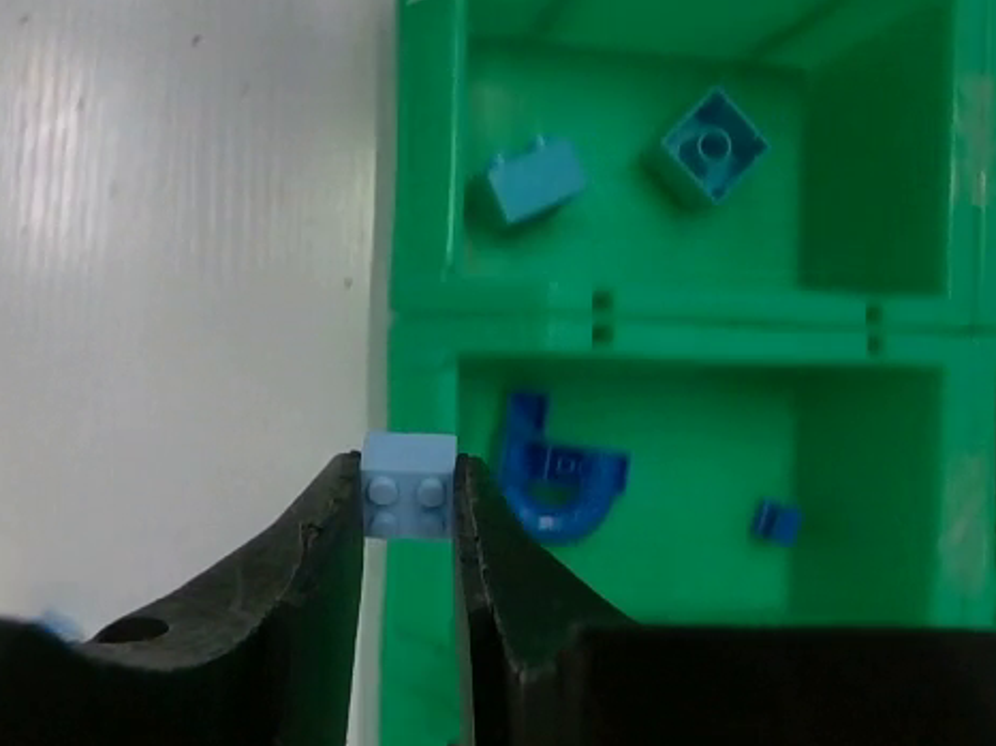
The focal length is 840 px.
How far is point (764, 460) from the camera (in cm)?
33.4
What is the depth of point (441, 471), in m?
0.13
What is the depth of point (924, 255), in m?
0.27
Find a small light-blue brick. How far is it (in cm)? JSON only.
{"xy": [411, 496], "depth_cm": 13.6}
